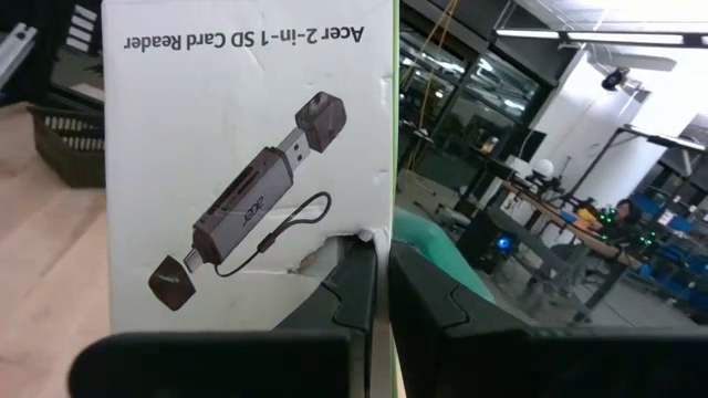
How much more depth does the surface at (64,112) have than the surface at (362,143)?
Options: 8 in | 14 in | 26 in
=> 14 in
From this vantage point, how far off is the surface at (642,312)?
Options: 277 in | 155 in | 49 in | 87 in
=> 155 in
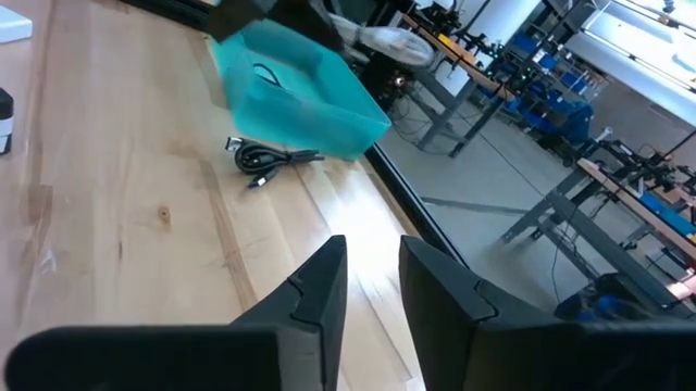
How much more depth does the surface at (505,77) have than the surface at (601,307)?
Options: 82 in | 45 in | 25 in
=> 45 in
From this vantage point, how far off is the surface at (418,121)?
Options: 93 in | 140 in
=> 140 in
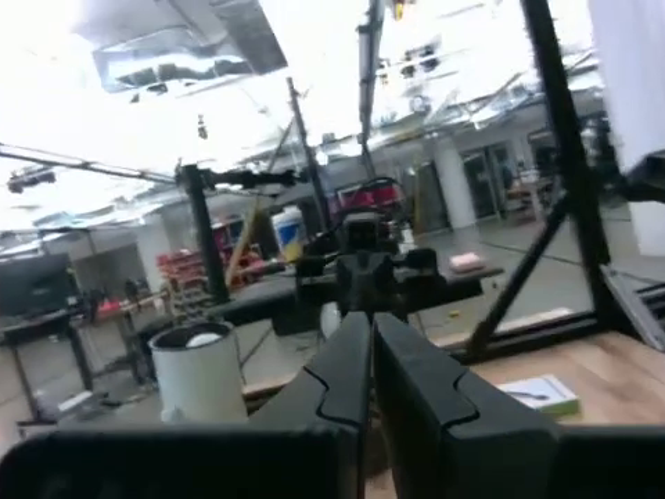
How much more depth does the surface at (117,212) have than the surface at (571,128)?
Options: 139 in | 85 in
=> 139 in
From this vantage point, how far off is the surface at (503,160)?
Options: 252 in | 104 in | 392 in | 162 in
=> 162 in
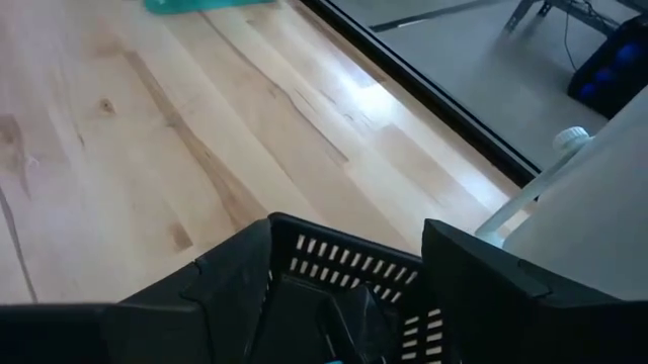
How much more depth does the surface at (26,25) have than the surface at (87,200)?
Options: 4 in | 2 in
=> 4 in
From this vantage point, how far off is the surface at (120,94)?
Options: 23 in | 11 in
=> 11 in
